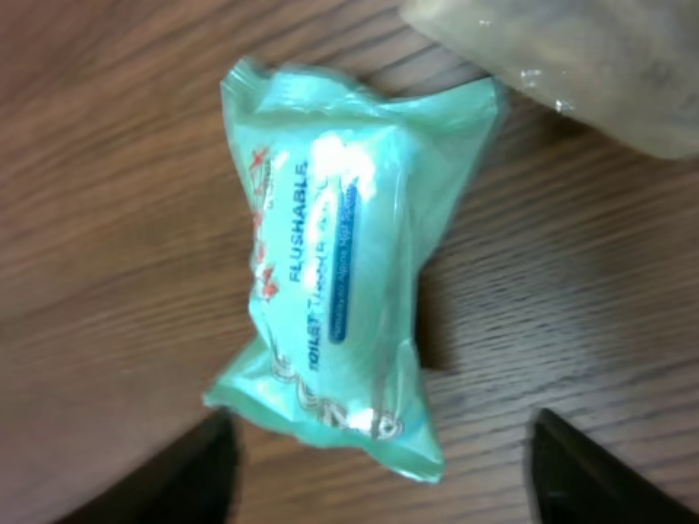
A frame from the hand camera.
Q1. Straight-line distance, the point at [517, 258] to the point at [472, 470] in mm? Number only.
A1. 97

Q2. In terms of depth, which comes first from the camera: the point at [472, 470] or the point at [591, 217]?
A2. point at [591, 217]

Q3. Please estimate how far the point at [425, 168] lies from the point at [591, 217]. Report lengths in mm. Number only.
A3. 61

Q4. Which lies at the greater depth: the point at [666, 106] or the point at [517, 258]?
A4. point at [517, 258]

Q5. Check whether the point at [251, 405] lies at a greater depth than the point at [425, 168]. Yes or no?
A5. Yes.

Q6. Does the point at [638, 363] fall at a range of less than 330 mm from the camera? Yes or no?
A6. Yes.

